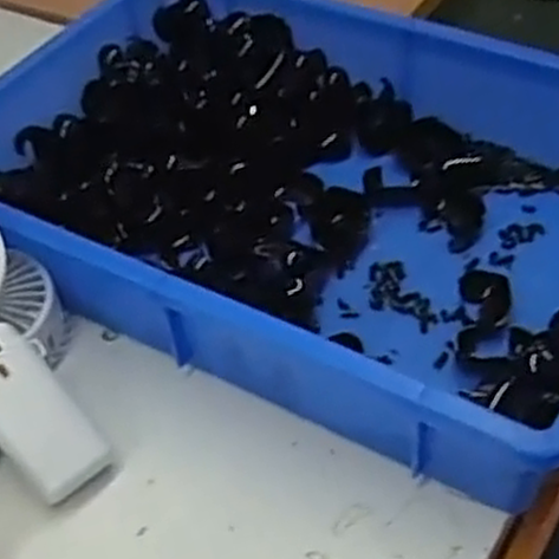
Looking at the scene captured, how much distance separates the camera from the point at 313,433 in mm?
493

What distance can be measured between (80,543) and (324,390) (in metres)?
0.143

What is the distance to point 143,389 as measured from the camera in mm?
525

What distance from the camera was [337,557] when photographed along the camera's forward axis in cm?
44.0

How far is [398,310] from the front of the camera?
1.798 ft

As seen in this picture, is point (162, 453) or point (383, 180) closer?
point (162, 453)

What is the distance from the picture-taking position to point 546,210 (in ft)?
1.983

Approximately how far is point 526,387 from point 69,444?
234 mm

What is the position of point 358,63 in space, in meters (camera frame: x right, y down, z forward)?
(0.057, -0.153, 0.676)

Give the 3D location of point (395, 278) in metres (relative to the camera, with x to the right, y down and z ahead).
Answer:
(0.071, 0.000, 0.567)

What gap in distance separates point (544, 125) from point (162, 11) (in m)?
0.298

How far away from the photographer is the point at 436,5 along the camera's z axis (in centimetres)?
82.1

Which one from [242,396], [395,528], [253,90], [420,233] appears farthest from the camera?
[253,90]

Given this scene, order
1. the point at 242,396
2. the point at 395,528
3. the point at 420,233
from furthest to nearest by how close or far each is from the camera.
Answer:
the point at 420,233, the point at 242,396, the point at 395,528

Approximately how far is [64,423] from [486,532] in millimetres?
219

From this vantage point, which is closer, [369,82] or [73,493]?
[73,493]

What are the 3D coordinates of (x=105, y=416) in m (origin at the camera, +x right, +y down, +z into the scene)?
(-0.096, 0.076, 0.509)

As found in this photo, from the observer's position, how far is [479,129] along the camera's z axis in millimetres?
658

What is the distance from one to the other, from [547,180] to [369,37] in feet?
0.523

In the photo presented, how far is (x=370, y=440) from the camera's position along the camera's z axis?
47.0 cm

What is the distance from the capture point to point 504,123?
2.111ft

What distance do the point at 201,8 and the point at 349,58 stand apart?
0.123 metres

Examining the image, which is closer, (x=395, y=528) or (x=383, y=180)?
(x=395, y=528)
